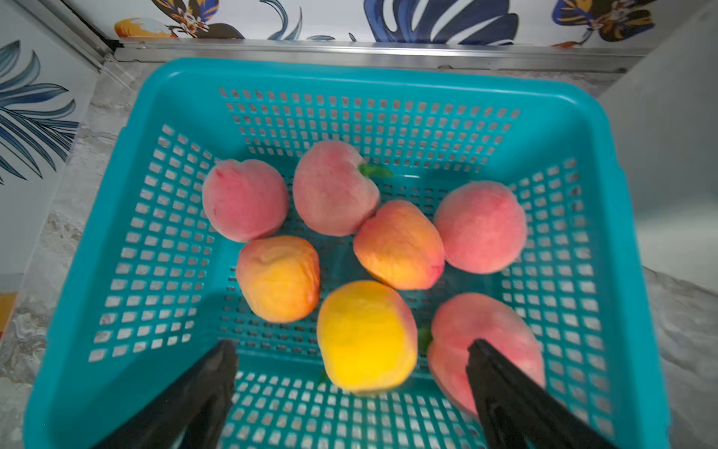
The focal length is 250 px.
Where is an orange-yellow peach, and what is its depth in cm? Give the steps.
Location: (397, 240)
Edges: (371, 217), (435, 282)
Apparent size = sqrt((435 - 371)^2 + (282 - 217)^2) = 91 px
True size ≈ 6.9 cm
Depth = focal length * true size / apparent size = 250 * 6.9 / 91 = 19.0 cm
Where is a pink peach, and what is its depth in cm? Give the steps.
Location: (335, 194)
Edges: (311, 147), (354, 232)
Apparent size = sqrt((354 - 311)^2 + (232 - 147)^2) = 95 px
True size ≈ 7.8 cm
Depth = focal length * true size / apparent size = 250 * 7.8 / 95 = 20.5 cm
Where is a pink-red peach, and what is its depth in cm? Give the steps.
Location: (245, 195)
Edges: (244, 161), (246, 241)
Apparent size = sqrt((246 - 244)^2 + (241 - 161)^2) = 80 px
True size ≈ 6.7 cm
Depth = focal length * true size / apparent size = 250 * 6.7 / 80 = 20.9 cm
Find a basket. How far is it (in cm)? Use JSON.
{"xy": [150, 301], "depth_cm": 20.5}
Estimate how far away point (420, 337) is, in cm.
22.9
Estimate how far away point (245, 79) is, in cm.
19.9
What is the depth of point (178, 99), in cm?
20.8
